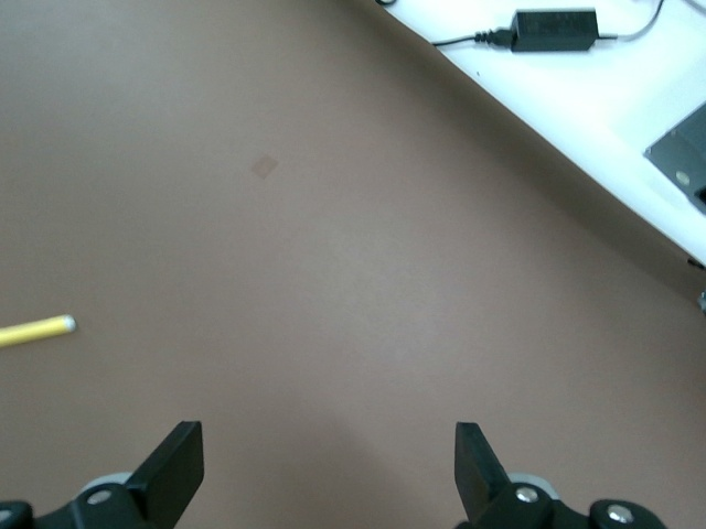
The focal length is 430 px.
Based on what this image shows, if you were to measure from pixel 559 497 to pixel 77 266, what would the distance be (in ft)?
2.014

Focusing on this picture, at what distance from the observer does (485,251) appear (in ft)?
1.663

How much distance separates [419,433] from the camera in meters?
0.463

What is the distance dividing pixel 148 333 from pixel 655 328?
22.96 inches

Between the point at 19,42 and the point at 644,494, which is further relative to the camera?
the point at 19,42

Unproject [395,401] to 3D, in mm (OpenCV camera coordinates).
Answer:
(43, 147, 472)

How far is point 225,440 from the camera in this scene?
0.470 m

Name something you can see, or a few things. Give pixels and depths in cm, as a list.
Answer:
- power brick (555, 29): 55.3 cm

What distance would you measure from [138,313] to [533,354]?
46.2 centimetres

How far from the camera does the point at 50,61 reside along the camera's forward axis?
0.597 meters

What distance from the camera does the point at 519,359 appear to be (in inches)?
18.78

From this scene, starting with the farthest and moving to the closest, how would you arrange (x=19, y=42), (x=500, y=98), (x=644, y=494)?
1. (x=19, y=42)
2. (x=500, y=98)
3. (x=644, y=494)

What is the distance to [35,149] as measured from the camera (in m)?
0.566

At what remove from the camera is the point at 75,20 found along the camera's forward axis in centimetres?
61.1

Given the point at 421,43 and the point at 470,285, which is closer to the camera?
the point at 470,285

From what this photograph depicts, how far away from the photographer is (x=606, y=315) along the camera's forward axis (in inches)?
19.03

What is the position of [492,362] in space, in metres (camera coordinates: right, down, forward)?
(0.152, 0.104, 0.478)

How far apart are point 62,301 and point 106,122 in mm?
244
